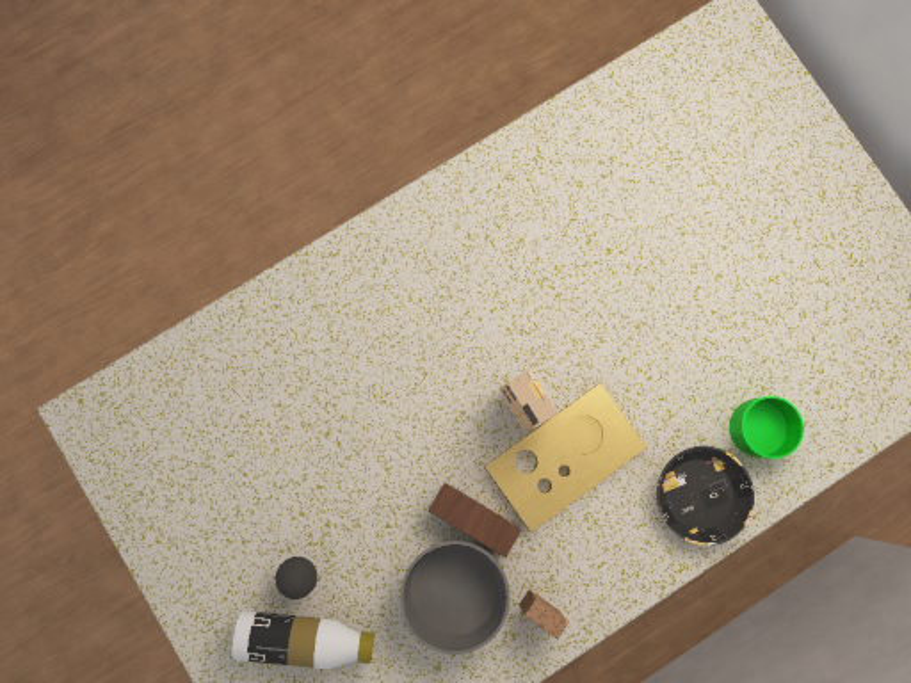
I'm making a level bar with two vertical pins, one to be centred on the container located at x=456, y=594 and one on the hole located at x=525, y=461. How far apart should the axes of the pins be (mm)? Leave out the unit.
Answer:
153
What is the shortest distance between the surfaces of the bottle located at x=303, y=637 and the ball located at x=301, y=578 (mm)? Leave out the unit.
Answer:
16
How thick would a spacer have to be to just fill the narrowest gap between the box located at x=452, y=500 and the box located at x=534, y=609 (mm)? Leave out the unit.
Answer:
46
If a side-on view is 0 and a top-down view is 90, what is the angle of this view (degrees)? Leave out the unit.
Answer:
82
